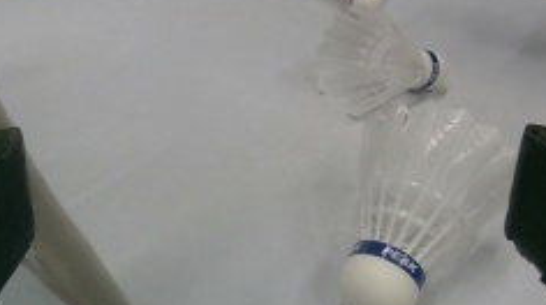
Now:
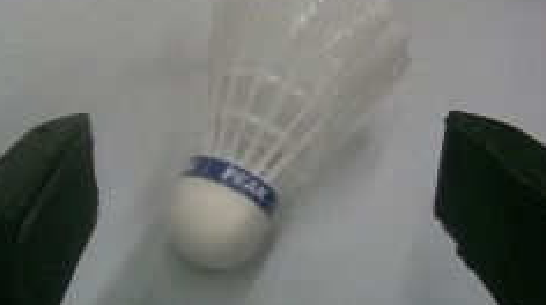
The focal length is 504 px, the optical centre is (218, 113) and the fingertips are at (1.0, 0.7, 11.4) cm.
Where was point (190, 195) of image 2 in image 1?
[357, 267]
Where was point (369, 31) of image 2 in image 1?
[485, 151]
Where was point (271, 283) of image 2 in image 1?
out of view
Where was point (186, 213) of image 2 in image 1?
[354, 281]
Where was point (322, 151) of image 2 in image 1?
[458, 247]
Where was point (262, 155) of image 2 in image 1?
[411, 240]
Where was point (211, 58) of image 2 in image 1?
[360, 179]
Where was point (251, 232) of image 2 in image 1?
[406, 297]
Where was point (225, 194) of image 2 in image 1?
[385, 266]
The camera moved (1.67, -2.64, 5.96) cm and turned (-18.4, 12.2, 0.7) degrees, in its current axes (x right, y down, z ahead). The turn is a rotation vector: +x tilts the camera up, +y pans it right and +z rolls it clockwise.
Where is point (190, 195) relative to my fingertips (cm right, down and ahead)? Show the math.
Match in image 1: (357, 267)
Lens distortion: small
Without the rotation = (357, 267) rotated by (18.4, -12.2, -0.7) degrees = (243, 97)
Parallax in y = 97 − 195 = -98 px
Pixels from centre = 97 − 113 = -16 px
Depth = (focal length × move down − pixels from centre × move ahead) / parallax = (504 × (-2.64) − (-16) × 5.96) / (-98) = (-1330.56 − (-95.36)) / (-98) = -1235.2 / (-98) = 12.6 cm
Right of the camera = (x − centre x) × depth / focal length = (190 − 218) × 12.6 / 504 = -0.7 cm
Down from the camera = (y − centre y) × depth / focal length = (195 − 113) × 12.6 / 504 = 2.1 cm
Offset = (right, down, depth) − fingertips = (-0.7, 2.1, 12.6) − (1.0, 0.7, 11.4) = (-1.7, 1.4, 1.2) cm
Would the fingertips close on that exact spot? maybe
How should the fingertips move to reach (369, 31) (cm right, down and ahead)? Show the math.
Match in image 1: (485, 151)
Lens distortion: small
Without the rotation = (485, 151) rotated by (18.4, -12.2, -0.7) degrees = (364, -13)
Parallax in y = -13 − 31 = -44 px
Pixels from centre = -13 − 113 = -126 px
Depth = (focal length × move down − pixels from centre × move ahead) / parallax = (504 × (-2.64) − (-126) × 5.96) / (-44) = (-1330.56 − (-750.96)) / (-44) = -579.6 / (-44) = 13.2 cm
Right of the camera = (x − centre x) × depth / focal length = (369 − 218) × 13.2 / 504 = 4.0 cm
Down from the camera = (y − centre y) × depth / focal length = (31 − 113) × 13.2 / 504 = -2.1 cm
Offset = (right, down, depth) − fingertips = (4.0, -2.1, 13.2) − (1.0, 0.7, 11.4) = (3.0, -2.8, 1.8) cm
Would the fingertips close on that exact spot? no
